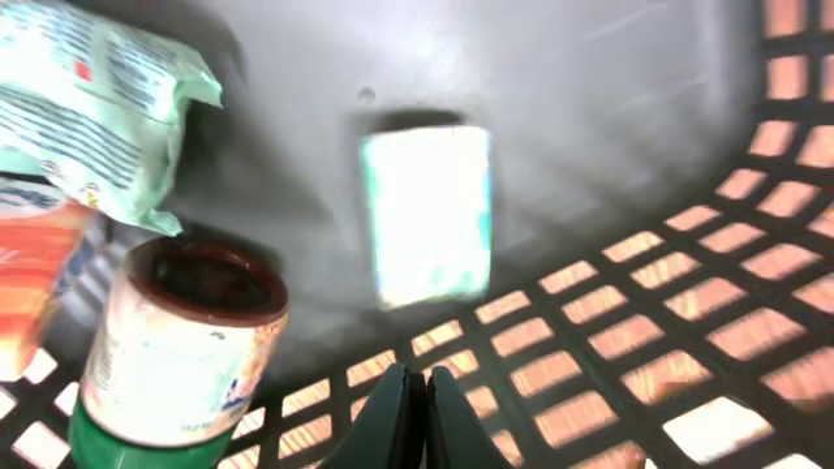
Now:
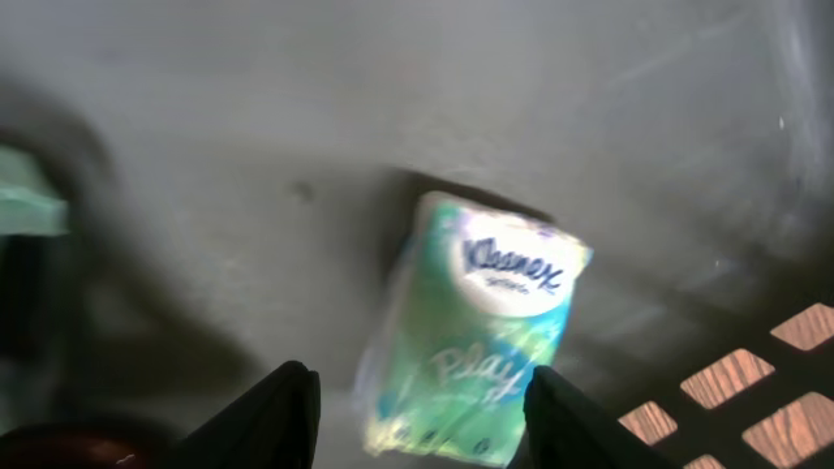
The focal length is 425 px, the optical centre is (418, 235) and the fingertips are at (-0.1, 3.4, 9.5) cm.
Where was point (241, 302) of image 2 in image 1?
[321, 169]
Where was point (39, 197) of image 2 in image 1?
[213, 81]
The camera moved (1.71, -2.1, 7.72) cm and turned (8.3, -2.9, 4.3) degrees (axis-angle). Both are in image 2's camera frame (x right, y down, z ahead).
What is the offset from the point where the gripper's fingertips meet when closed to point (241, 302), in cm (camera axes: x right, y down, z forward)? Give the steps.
Same point in image 1: (321, 169)
Lens distortion: small
With the camera's turn undone = (321, 169) rotated by (-8.3, 2.9, -4.3) degrees = (342, 238)
Shift in x = 342 - 241 = 101 px
Pixels from centre = 342 - 418 = -76 px
Depth = (focal length * move right - pixels from centre * move ahead) / shift = (425 * 1.71 - (-76) * 7.72) / 101 = (726.75 - (-586.72)) / 101 = 1313.47 / 101 = 13.0 cm
Right of the camera = (x - centre x) * depth / focal length = (241 - 418) * 13.0 / 425 = -5.4 cm
Down from the camera = (y - centre y) * depth / focal length = (302 - 235) * 13.0 / 425 = 2.0 cm
From the fingertips = (right, down, depth) - fingertips = (-5.4, 2.0, 13.0) - (-0.1, 3.4, 9.5) = (-5.3, -1.4, 3.5) cm
Between the fingers? no
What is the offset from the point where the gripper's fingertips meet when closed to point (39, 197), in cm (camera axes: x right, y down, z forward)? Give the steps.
Same point in image 1: (213, 81)
Lens distortion: small
With the camera's turn undone = (213, 81) rotated by (-8.3, 2.9, -4.3) degrees = (238, 164)
Shift in x = 238 - 39 = 199 px
Pixels from centre = 238 - 418 = -180 px
Depth = (focal length * move right - pixels from centre * move ahead) / shift = (425 * 1.71 - (-180) * 7.72) / 199 = (726.75 - (-1389.6)) / 199 = 2116.35 / 199 = 10.6 cm
Right of the camera ~ -9.6 cm
Down from the camera ~ -1.0 cm
From the fingertips = (right, down, depth) - fingertips = (-9.6, -1.0, 10.6) - (-0.1, 3.4, 9.5) = (-9.5, -4.4, 1.1) cm
Between the fingers? no
